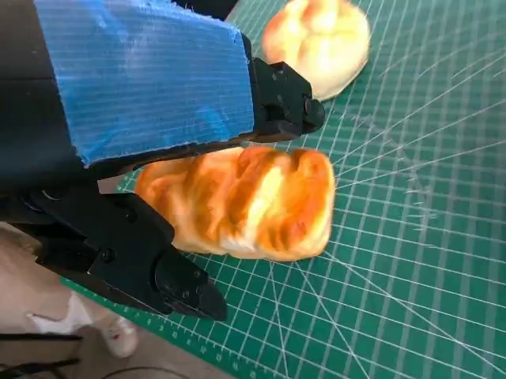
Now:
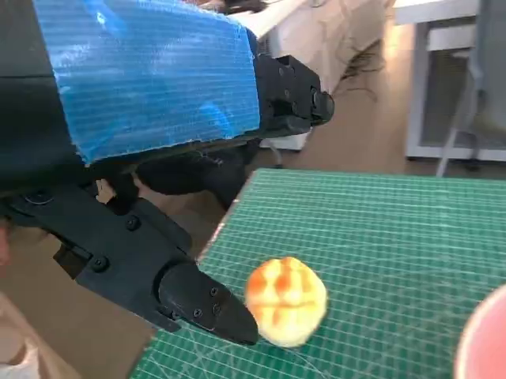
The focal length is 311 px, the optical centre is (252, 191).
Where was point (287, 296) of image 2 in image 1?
[316, 23]
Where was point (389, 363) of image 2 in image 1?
[456, 96]
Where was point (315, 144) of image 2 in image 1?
out of view
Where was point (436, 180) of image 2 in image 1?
out of view
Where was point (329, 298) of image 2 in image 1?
[372, 49]
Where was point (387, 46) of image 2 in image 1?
out of view
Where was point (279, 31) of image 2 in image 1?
out of view
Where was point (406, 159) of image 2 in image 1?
out of view
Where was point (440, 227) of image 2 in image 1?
out of view
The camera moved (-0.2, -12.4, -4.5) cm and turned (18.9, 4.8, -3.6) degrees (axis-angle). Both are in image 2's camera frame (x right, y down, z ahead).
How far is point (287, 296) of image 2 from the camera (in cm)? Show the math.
Match in image 1: (316, 23)
Lens distortion: small
With the camera's turn undone = (316, 23) rotated by (-18.9, -4.8, 3.6) degrees = (290, 143)
Disparity in y = 143 - 296 = -153 px
Pixels from centre = 143 - 191 = -48 px
Depth = (focal length * move down - pixels from centre * move ahead) / disparity = (311 * (-12.4) - (-48) * (-4.5)) / (-153) = (-3856.4 - 216) / (-153) = -4072.4 / (-153) = 26.6 cm
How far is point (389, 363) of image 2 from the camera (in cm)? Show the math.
Match in image 1: (456, 96)
Lens distortion: small
With the camera's turn undone = (456, 96) rotated by (-18.9, -4.8, 3.6) degrees = (416, 214)
Disparity in y = 214 - 363 = -149 px
Pixels from centre = 214 - 191 = 23 px
Depth = (focal length * move down - pixels from centre * move ahead) / disparity = (311 * (-12.4) - 23 * (-4.5)) / (-149) = (-3856.4 - (-103.5)) / (-149) = -3752.9 / (-149) = 25.2 cm
